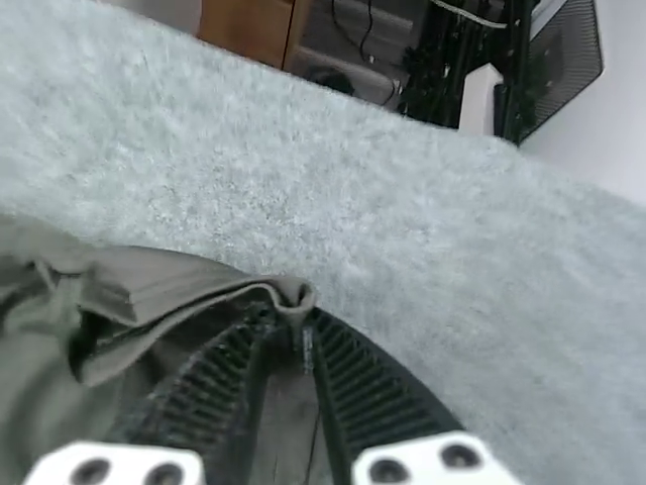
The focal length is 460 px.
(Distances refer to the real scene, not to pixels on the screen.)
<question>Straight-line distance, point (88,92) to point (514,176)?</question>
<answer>approx. 9.8 in</answer>
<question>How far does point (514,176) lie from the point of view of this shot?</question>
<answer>approx. 11.0 in</answer>
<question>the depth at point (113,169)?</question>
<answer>approx. 9.4 in</answer>
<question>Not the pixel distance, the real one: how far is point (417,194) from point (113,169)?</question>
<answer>approx. 6.5 in</answer>
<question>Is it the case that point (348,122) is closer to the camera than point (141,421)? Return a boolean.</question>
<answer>false</answer>
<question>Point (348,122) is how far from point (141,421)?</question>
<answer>approx. 8.7 in</answer>
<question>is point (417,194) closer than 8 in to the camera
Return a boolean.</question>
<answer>false</answer>
